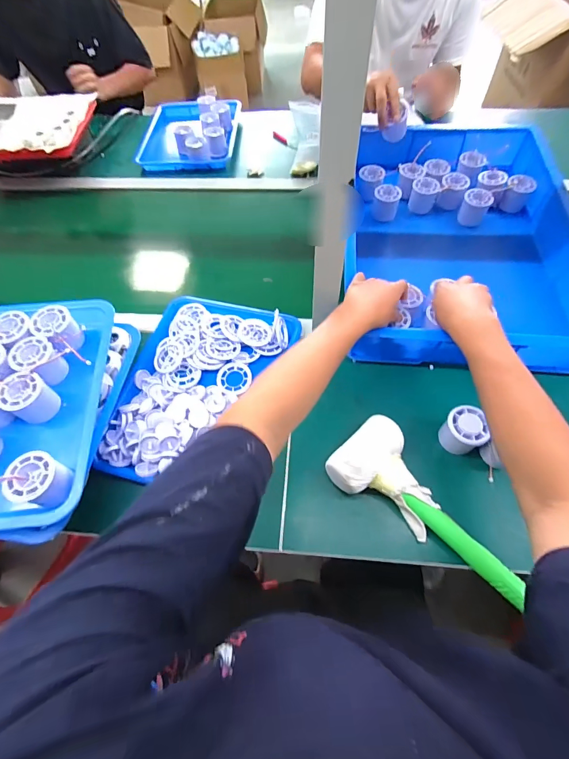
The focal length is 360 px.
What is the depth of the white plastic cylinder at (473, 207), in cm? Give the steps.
Opposite edges: (482, 188), (467, 227)
True span ≈ 8.9 cm
Span in the image = √((482 − 467)² + (227 − 188)²) = 42 px
Distance = focal length × true span / span in the image = 360 × 8.9 / 42 = 76.3 cm
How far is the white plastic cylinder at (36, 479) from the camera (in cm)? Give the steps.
Opposite edges: (0, 478), (72, 478)
True span ≈ 8.6 cm
Span in the image = 72 − 0 = 72 px
Distance = focal length × true span / span in the image = 360 × 8.6 / 72 = 43.0 cm
